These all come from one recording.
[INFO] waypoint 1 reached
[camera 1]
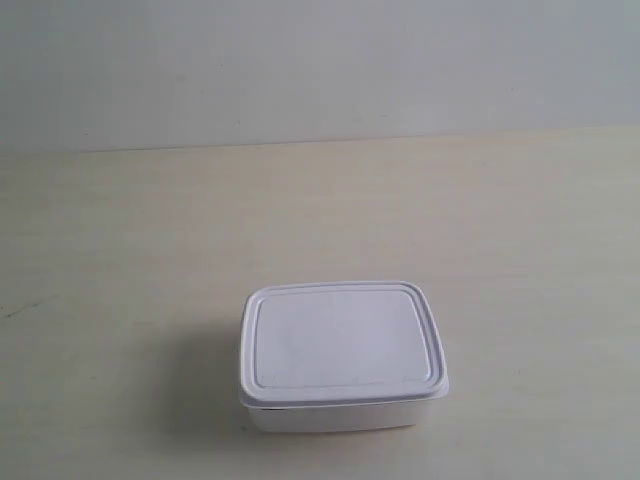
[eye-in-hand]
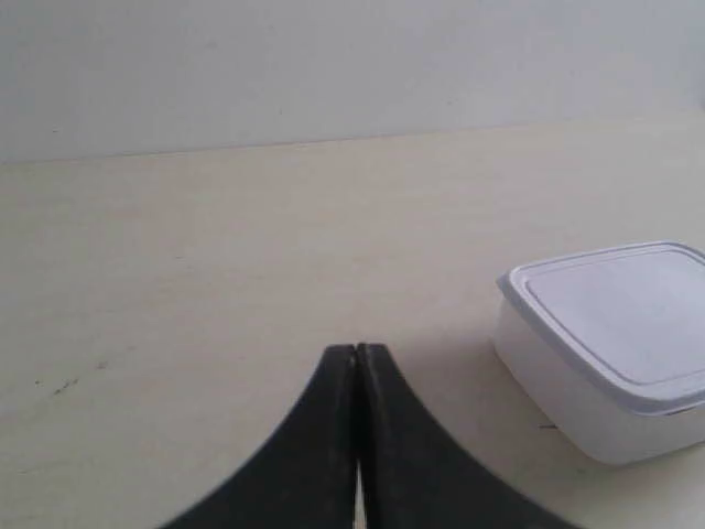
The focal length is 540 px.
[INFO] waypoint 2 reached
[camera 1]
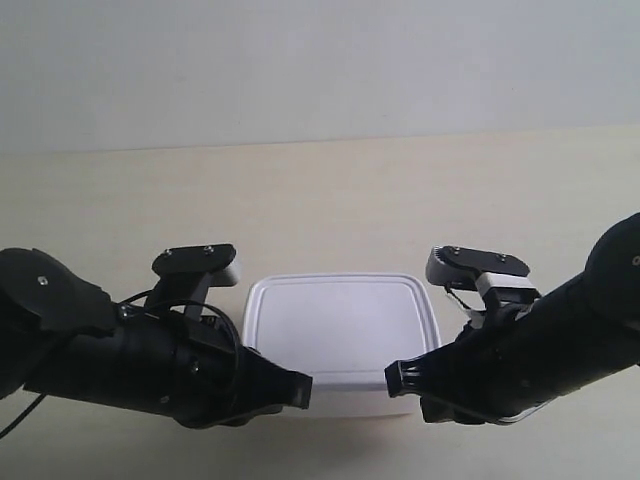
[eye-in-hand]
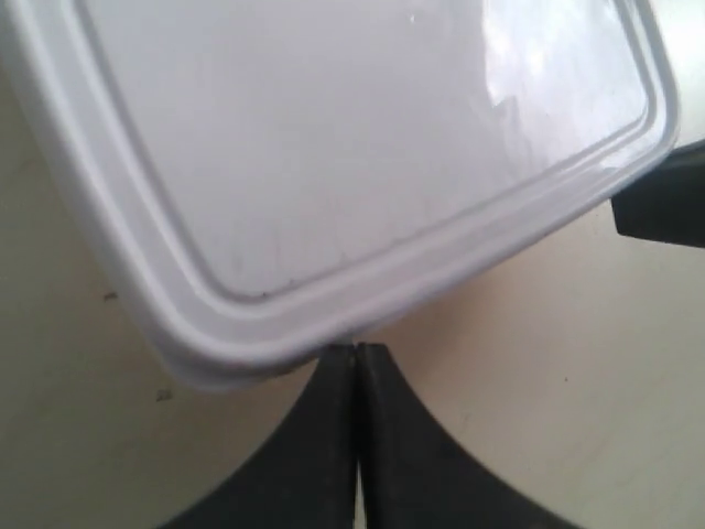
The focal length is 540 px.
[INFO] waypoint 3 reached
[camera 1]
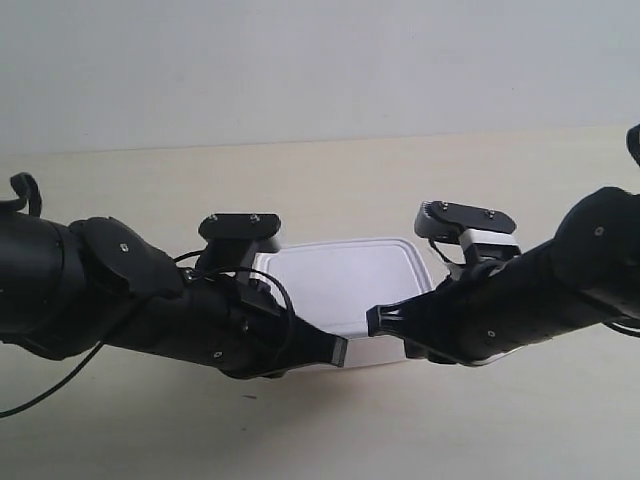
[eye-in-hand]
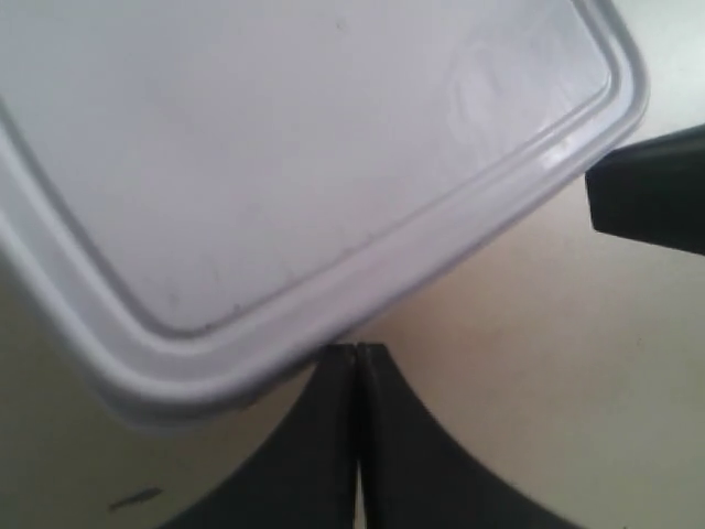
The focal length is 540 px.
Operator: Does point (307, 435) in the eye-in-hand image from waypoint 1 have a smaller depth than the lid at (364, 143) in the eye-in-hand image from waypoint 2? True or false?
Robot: true
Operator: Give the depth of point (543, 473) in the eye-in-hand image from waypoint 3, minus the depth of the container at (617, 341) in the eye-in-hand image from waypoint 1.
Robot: -13.1 cm
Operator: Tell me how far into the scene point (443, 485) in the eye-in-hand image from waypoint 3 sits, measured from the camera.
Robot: 6.7 cm
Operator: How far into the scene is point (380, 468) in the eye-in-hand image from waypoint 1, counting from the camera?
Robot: 7.2 cm
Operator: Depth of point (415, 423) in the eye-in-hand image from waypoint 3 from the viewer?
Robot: 8.3 cm
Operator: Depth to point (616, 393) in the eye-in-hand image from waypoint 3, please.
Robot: 21.8 cm
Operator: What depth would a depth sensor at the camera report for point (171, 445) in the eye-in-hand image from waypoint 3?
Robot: 16.0 cm
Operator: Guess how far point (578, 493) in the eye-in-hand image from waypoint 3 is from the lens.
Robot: 20.3 cm
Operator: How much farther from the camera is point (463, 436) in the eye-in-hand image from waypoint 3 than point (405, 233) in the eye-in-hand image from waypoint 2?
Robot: 4.8 cm
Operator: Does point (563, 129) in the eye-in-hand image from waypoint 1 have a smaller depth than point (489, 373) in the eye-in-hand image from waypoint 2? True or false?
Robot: false
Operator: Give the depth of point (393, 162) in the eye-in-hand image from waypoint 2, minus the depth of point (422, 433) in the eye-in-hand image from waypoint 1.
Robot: 6.9 cm
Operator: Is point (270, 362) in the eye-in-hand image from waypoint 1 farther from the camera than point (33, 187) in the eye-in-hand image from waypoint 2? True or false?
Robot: true
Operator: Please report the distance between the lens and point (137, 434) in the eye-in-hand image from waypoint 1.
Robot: 31.6 cm
